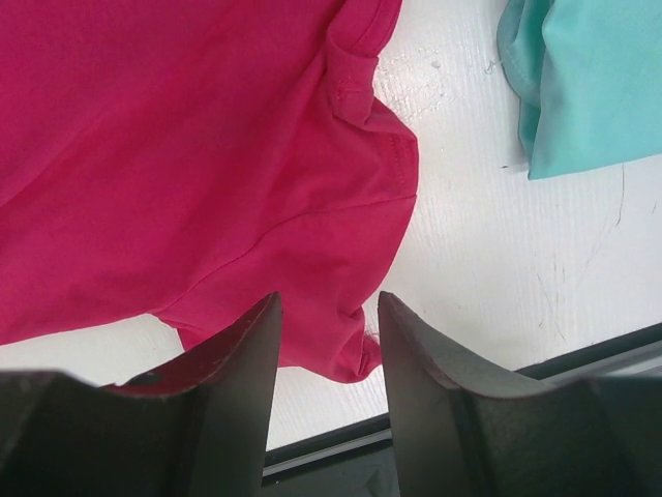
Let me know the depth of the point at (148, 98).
232 millimeters

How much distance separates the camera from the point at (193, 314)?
274 millimeters

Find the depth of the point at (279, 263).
275 millimeters

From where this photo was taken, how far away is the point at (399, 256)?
296 millimeters

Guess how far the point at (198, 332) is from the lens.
289 millimeters

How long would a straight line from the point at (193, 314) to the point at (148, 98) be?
138 millimeters

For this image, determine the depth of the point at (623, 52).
219 millimeters

